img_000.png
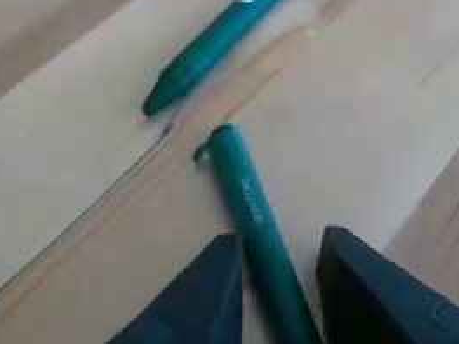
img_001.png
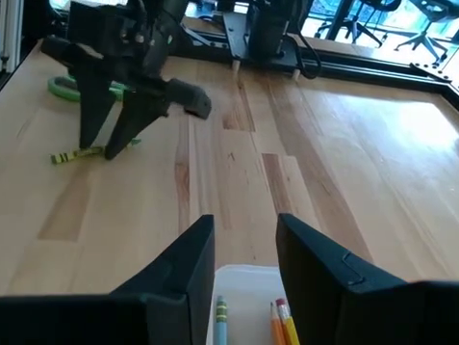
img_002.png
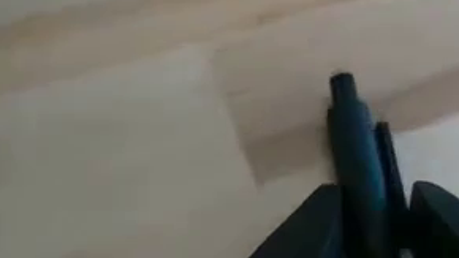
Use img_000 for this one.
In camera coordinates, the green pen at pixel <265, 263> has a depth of 9.6 centimeters.
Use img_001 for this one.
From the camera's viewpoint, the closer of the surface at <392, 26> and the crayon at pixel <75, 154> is the crayon at pixel <75, 154>.
